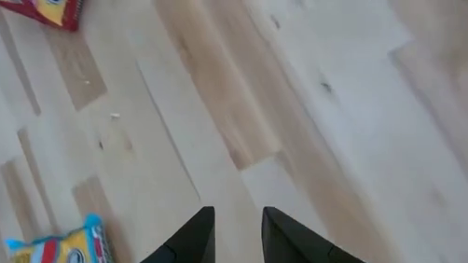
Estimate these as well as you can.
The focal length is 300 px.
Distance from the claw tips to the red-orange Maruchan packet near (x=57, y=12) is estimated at 339 millimetres.
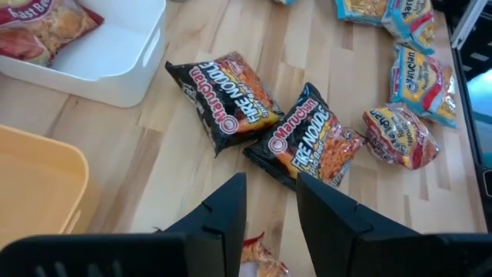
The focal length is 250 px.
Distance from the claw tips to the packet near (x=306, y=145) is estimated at 220 millimetres.
